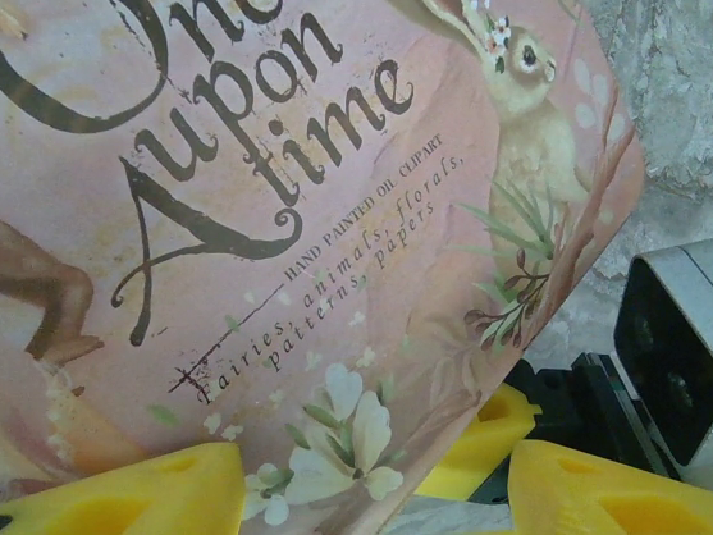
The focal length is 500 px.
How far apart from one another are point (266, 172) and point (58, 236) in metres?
0.04

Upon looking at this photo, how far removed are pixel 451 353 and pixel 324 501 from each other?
0.138ft

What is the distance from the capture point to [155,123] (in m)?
0.08

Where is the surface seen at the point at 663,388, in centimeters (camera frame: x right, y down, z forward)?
(7.9, 3.1, 12.5)

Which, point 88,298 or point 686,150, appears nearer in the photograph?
point 88,298

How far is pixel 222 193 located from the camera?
8.8 cm

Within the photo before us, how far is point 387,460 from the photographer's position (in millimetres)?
108

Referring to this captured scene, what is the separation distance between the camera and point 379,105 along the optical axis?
101mm

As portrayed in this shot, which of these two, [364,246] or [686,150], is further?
[686,150]

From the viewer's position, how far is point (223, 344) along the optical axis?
9.0cm

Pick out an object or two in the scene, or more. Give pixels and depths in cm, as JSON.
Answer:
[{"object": "flat pink box", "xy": [272, 228], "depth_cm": 9.2}]

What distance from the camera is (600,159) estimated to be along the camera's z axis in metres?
0.13

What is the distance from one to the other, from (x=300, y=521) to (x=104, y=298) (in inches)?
2.27

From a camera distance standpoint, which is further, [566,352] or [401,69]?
[566,352]

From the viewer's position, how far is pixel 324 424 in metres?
0.10

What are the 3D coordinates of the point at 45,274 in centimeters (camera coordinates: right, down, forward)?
(-4.7, 0.1, 7.6)

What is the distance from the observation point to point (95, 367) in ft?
0.26

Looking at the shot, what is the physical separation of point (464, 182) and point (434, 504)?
6.77 inches
